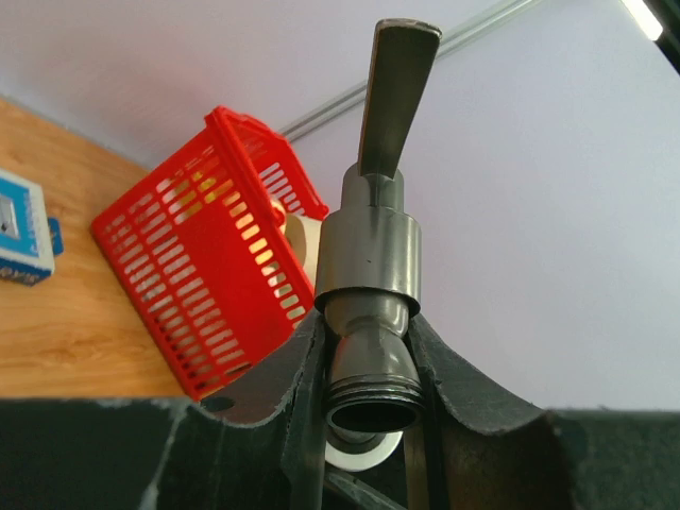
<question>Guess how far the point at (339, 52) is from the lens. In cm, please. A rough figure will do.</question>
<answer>84</answer>
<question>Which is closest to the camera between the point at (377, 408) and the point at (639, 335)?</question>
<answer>point at (377, 408)</answer>
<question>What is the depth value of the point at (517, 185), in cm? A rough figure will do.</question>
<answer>85</answer>
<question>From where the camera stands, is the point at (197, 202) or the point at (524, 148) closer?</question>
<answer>point at (197, 202)</answer>
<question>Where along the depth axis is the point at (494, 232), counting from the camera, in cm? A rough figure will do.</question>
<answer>85</answer>
